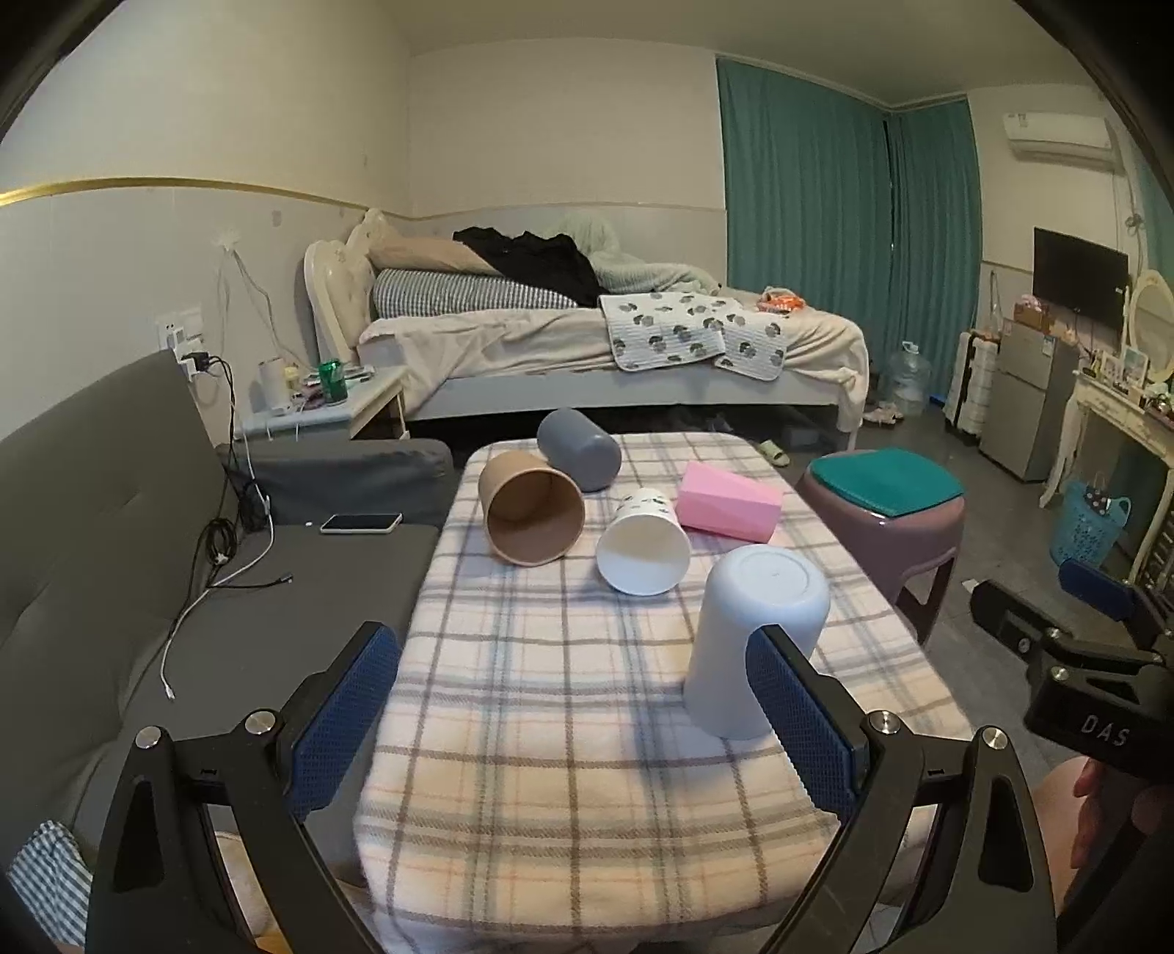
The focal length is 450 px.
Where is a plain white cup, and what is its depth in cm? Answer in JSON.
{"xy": [642, 551], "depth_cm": 34.6}
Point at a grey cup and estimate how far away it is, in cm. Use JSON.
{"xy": [572, 442], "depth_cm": 49.2}
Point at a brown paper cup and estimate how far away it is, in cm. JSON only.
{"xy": [532, 505], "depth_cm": 46.6}
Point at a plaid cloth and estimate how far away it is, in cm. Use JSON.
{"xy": [544, 793], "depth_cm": 21.1}
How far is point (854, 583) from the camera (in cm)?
34.3
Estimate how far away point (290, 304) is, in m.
1.211
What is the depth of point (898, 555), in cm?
52.0
